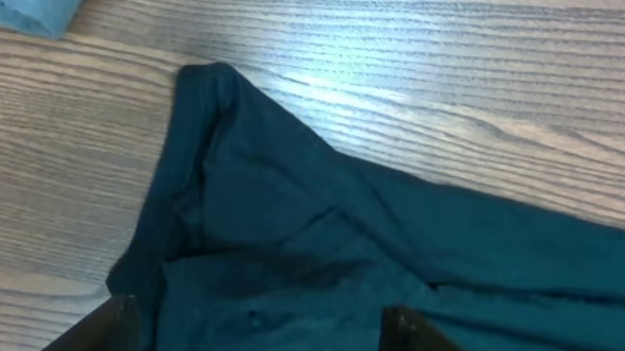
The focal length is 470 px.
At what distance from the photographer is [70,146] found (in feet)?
0.947

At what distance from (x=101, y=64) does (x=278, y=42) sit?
4.45 inches

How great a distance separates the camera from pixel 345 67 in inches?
12.09

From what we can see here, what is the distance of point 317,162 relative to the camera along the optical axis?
0.306 metres

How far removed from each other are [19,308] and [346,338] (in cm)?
22.4

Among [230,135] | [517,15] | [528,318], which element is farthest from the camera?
[528,318]

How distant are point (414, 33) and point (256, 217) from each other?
157 mm

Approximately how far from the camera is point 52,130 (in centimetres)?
28.5

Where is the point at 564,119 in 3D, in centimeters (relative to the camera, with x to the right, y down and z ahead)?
(17.1, -3.9, 33.7)

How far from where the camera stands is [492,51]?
321mm

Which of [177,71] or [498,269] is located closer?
[177,71]

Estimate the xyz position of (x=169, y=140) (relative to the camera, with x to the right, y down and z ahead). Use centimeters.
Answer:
(-9.1, -2.2, 29.1)

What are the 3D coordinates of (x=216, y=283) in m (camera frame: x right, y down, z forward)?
(-0.062, 0.070, 0.302)

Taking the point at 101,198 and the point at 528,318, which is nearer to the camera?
the point at 101,198

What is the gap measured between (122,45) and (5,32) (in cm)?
7.3

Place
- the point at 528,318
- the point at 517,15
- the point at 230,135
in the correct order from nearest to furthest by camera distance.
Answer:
the point at 230,135 → the point at 517,15 → the point at 528,318

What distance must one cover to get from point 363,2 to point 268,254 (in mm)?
175

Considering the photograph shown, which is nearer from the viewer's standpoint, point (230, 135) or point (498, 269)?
point (230, 135)

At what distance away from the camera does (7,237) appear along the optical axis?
293 mm

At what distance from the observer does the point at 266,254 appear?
0.309 meters

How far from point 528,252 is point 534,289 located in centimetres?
2.8

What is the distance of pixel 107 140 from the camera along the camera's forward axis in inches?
11.49

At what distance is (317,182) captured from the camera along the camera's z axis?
0.309 metres
